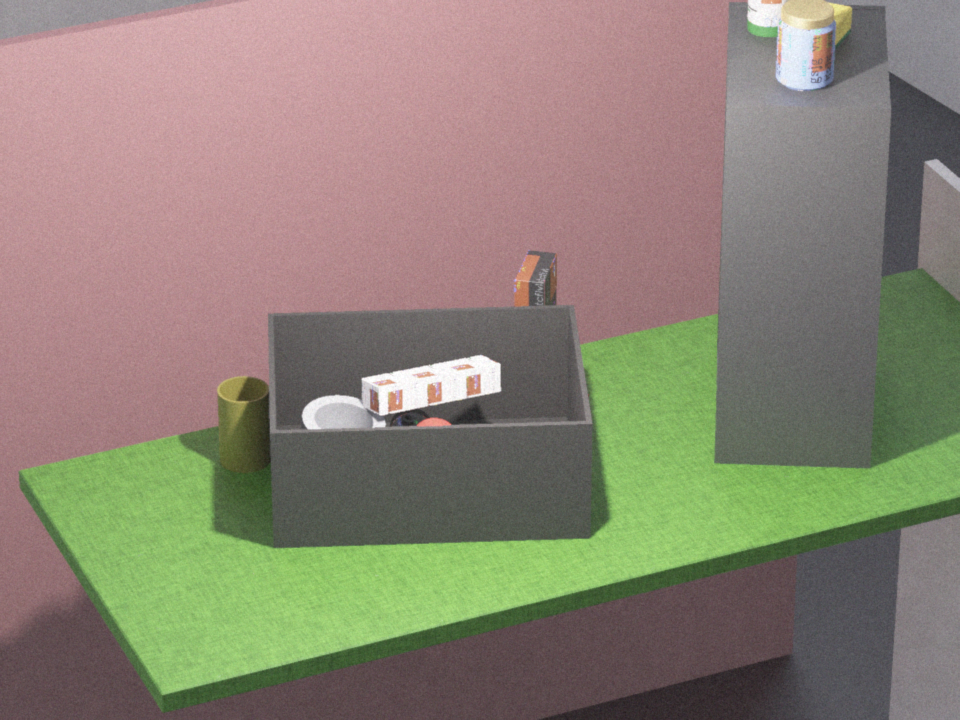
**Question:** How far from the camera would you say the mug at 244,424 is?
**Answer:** roughly 5.06 m

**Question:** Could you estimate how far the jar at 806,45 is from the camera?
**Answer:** roughly 4.85 m

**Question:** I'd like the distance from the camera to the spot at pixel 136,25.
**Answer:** roughly 5.28 m

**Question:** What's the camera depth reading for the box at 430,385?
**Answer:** roughly 5.00 m

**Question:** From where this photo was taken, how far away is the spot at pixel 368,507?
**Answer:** roughly 4.92 m

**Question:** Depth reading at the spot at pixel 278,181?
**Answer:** roughly 5.49 m

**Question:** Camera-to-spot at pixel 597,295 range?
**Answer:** roughly 5.81 m

